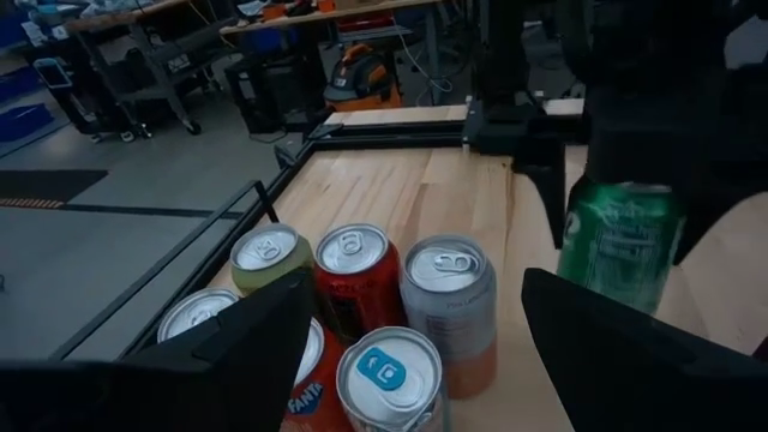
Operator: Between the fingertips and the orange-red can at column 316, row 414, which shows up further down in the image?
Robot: The orange-red can at column 316, row 414
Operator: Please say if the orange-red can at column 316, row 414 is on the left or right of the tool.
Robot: left
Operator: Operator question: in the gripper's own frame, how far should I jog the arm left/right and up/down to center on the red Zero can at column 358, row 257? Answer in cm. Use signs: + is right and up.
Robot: -3.1, -6.4
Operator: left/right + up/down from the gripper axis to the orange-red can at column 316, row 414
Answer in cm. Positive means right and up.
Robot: -4.9, -11.9
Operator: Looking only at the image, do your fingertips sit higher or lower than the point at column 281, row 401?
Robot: Higher
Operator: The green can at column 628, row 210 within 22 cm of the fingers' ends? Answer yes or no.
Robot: Yes
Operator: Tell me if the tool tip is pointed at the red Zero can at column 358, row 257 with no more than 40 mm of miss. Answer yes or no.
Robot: No
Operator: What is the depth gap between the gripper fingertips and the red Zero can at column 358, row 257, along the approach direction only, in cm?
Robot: 15.5
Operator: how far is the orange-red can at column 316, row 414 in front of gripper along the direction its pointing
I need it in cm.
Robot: 6.8
